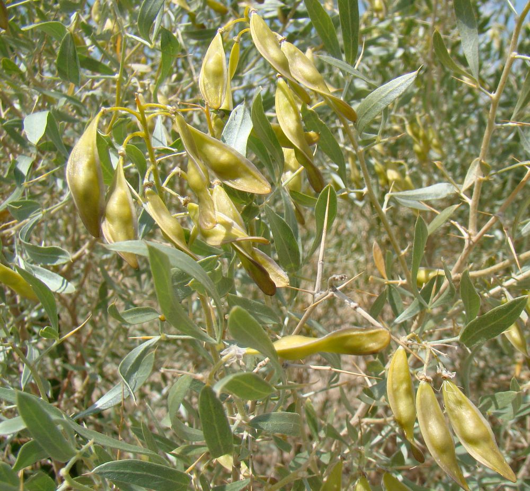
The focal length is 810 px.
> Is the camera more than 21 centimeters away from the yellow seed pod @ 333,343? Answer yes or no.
no
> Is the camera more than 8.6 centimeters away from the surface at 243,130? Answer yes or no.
yes
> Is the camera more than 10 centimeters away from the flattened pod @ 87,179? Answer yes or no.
yes
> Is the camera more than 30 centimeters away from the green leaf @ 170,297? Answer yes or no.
no
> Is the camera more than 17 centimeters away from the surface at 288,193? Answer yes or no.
yes
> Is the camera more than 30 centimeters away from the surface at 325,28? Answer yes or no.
no
